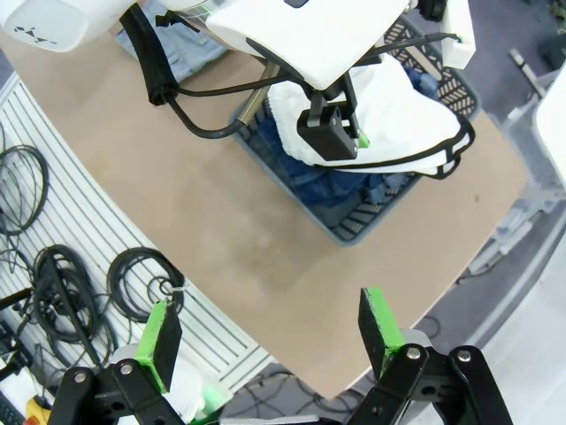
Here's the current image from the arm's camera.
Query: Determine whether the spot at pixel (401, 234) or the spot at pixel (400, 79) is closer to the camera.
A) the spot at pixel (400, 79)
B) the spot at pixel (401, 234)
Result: A
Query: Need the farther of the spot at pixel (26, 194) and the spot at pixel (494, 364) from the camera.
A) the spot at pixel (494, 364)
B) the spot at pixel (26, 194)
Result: A
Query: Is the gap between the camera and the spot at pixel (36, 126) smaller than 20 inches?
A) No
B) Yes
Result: A
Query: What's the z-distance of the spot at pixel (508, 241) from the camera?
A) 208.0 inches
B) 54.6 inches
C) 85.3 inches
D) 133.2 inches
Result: B
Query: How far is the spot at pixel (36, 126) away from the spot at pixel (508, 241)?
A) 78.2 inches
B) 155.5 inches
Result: A
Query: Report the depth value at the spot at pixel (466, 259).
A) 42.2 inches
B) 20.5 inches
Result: B
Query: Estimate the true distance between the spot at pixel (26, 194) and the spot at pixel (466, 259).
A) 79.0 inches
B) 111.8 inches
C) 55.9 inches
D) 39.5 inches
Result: D
